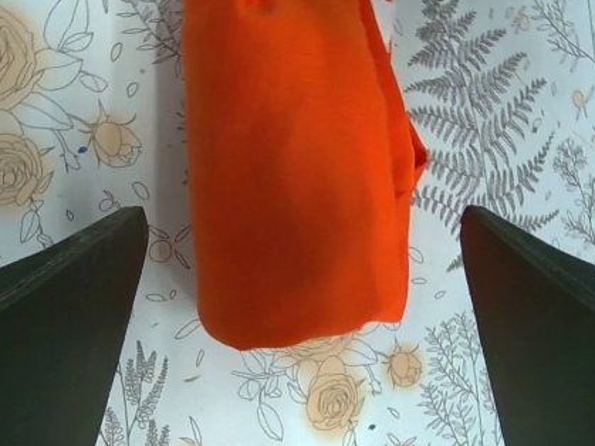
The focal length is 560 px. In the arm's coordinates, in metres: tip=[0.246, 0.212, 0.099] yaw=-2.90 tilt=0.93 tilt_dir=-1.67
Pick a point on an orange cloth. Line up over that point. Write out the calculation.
Orange cloth: at (308, 156)
Spot straight below the gripper: (261, 206)
Error right in the image ≈ 0.014 m
Error up in the image ≈ 0.016 m
Image right, in the arm's axes = (cos(yaw), sin(yaw)) = (cos(-2.90), sin(-2.90)) = (-0.971, -0.239)
Image up, in the arm's axes = (-sin(yaw), cos(yaw)) = (0.239, -0.971)
Move = error right × image right + error up × image up = 0.014 × (-0.971, -0.239) + 0.016 × (0.239, -0.971) = (-0.010, -0.019) m
New position = tip + move = (0.246, 0.212) + (-0.010, -0.019) = (0.236, 0.193) m
Distance to move = √((-0.010)² + (-0.019)²) = 0.021 m
Lined up already (within 0.02 m)? 0.021 ≥ 0.02, so no
